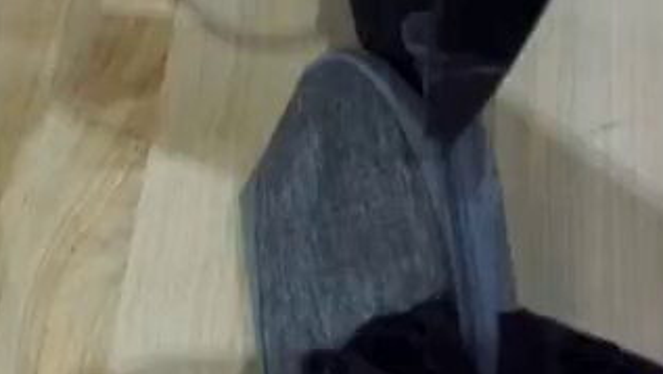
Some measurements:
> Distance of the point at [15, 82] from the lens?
Close to 31.5 cm.
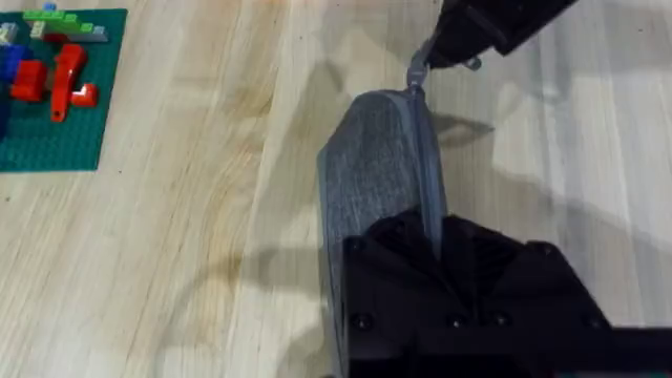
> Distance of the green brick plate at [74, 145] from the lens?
Close to 30.9 cm.
